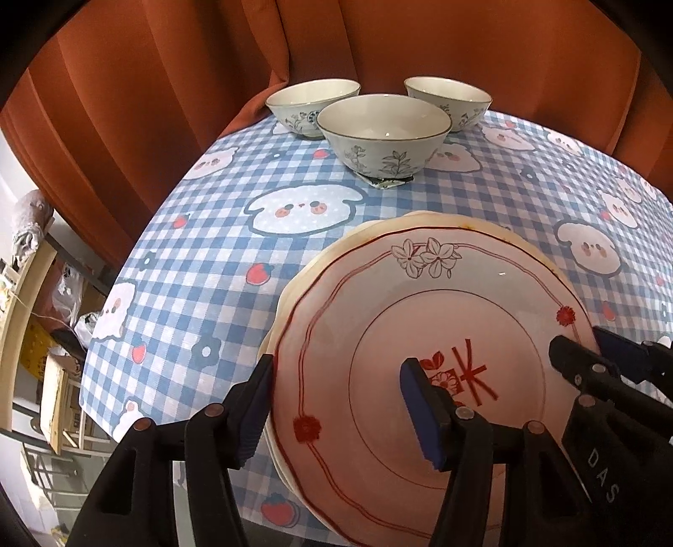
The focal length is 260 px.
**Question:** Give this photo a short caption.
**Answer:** Plates and bowls before a robot gripper

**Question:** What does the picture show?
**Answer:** A black gripper is over a stack of plates with red decoration, with three bowls behind them on a blue checked tablecloth in front of an orange-brown curtain.

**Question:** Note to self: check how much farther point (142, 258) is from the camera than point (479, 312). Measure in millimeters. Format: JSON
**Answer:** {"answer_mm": 108}

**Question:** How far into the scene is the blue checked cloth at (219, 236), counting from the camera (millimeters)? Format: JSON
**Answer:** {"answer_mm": 240}

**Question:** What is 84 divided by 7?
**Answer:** 84 divided by 7 is 12.

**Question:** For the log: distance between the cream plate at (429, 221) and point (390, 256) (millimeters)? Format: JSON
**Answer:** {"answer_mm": 36}

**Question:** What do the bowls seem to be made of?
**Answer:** Glazed ceramic

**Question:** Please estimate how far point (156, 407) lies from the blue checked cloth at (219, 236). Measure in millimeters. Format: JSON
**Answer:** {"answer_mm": 174}

